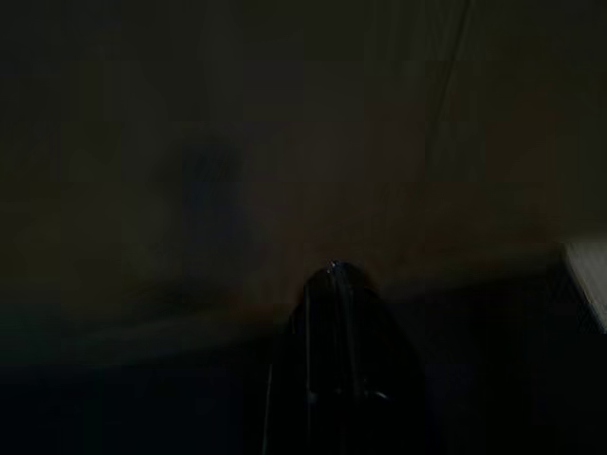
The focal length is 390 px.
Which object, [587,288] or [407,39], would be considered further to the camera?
[587,288]

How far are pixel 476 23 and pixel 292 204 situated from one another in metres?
0.196

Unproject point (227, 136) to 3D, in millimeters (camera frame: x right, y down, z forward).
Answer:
(-51, -60, 267)

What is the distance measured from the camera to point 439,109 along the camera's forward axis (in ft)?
0.961

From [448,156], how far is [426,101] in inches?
3.18

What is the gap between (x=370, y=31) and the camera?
225 mm

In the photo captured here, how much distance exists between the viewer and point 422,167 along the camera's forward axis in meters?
0.350

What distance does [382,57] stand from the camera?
24.3 cm

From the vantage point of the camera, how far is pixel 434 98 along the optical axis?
0.924ft

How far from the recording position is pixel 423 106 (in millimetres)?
286

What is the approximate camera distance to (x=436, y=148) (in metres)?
0.332

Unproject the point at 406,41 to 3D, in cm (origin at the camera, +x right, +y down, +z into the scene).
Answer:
(6.5, -11.2, 23.7)

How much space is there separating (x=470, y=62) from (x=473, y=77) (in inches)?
0.60

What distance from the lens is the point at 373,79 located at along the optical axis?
0.837 feet

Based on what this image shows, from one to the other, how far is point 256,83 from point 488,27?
0.494 feet

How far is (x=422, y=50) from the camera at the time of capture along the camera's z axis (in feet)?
0.805

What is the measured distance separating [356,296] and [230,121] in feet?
0.650

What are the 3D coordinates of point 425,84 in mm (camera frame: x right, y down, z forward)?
(87, -96, 269)

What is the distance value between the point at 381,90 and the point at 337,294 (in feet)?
0.680
